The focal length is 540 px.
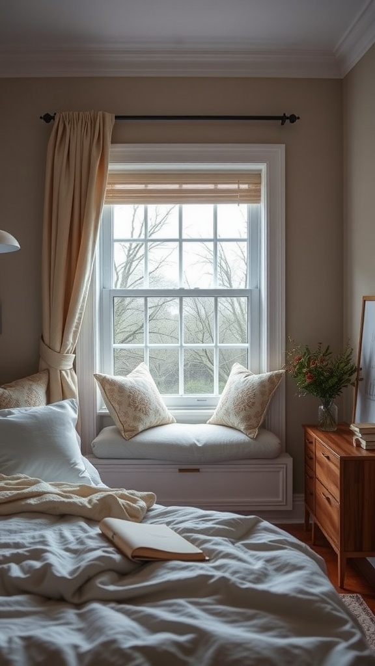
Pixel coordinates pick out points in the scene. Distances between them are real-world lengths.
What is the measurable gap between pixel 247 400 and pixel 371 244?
1.22m

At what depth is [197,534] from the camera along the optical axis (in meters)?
1.88

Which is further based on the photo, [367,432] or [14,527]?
[367,432]

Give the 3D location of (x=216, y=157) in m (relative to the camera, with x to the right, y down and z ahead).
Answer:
(0.19, -1.18, 3.62)

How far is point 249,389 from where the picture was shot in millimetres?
3525

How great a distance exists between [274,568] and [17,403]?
2.04 meters

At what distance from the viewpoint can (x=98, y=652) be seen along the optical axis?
1223mm

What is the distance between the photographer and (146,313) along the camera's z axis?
12.7ft

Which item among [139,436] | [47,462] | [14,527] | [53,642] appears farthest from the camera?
[139,436]

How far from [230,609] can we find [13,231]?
116 inches

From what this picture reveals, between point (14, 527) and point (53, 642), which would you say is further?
point (14, 527)

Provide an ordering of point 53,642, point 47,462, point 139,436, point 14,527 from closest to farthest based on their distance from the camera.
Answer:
point 53,642 < point 14,527 < point 47,462 < point 139,436

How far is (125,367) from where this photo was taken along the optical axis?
3.89 metres

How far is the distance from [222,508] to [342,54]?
119 inches

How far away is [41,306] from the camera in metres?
3.63

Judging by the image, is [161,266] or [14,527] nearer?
[14,527]

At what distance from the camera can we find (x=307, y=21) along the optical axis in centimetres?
317

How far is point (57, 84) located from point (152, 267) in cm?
137

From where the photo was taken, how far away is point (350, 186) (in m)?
3.54

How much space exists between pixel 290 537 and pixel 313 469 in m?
1.44

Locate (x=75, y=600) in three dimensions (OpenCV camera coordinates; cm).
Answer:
(-31, 74, 148)

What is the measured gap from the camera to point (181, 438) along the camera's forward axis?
342 centimetres

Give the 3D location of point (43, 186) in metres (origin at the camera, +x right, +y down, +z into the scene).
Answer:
(-0.97, -0.99, 3.64)
